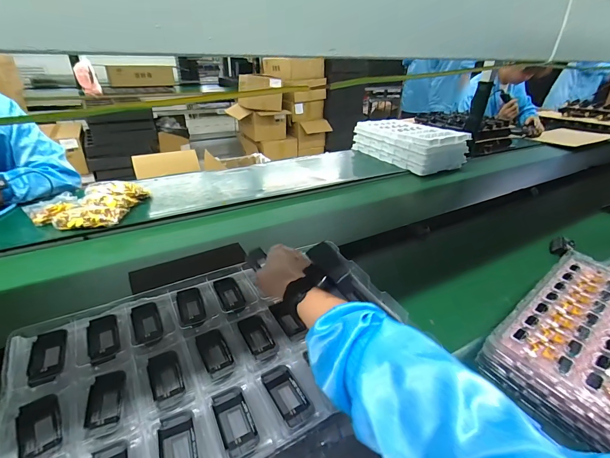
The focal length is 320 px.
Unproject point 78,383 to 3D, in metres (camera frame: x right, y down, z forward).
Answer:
(-0.265, 0.181, 0.374)

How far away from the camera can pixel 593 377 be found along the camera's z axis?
41.9 centimetres

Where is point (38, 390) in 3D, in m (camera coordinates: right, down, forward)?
(-0.302, 0.183, 0.362)

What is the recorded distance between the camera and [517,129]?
1971mm

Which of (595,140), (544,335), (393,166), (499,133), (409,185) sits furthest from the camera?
(595,140)

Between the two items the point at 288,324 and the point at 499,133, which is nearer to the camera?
the point at 288,324

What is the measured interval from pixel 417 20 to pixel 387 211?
0.838m

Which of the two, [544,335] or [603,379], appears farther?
[544,335]

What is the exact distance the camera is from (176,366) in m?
0.405

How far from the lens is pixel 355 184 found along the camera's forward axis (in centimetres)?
112.9

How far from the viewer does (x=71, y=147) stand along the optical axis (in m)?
2.067

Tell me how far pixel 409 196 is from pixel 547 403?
35.39 inches

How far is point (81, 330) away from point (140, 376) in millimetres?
118

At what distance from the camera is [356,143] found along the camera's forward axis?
152.4 cm

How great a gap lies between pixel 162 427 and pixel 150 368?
3.21 inches

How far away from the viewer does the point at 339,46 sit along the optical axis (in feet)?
1.813

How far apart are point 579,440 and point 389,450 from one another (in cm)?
32.6

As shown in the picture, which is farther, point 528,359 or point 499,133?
point 499,133

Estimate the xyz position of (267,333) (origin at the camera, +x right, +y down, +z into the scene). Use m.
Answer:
(-0.053, 0.149, 0.455)

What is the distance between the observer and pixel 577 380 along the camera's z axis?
0.412 m

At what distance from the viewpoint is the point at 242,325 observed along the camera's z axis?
46.7 cm

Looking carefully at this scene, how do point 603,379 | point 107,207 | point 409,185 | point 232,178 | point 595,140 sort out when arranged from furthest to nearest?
1. point 595,140
2. point 409,185
3. point 232,178
4. point 107,207
5. point 603,379
